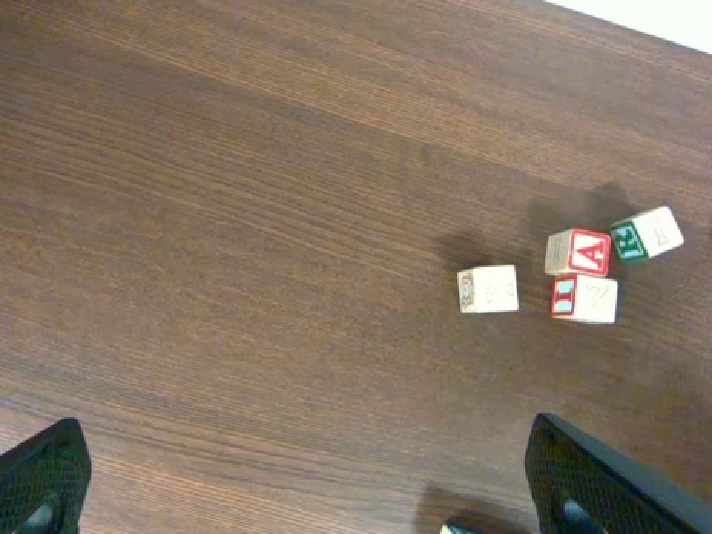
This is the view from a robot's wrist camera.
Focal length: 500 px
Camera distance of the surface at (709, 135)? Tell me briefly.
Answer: Close to 0.433 m.
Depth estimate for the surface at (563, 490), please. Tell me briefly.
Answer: Roughly 0.086 m.
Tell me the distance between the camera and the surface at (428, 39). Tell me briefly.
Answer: Approximately 0.401 m.
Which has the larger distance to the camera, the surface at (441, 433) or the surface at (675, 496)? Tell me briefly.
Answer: I think the surface at (441, 433).
